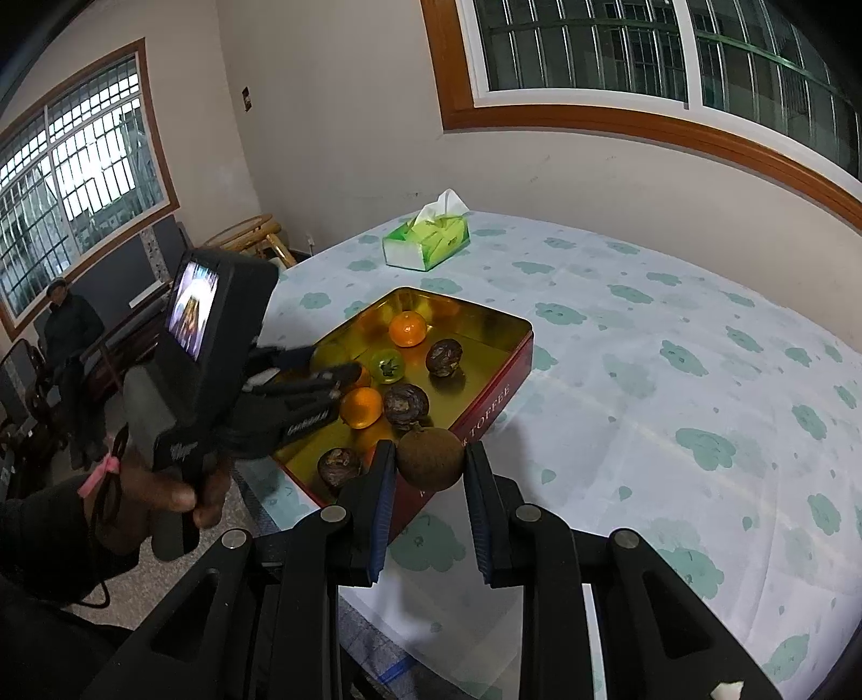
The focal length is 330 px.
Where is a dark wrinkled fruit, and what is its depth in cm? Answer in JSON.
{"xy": [444, 356], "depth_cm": 31.5}
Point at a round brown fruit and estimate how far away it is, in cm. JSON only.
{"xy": [405, 402], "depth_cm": 27.9}
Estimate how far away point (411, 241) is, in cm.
50.3
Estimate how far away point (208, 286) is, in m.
0.135
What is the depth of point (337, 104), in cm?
110.7
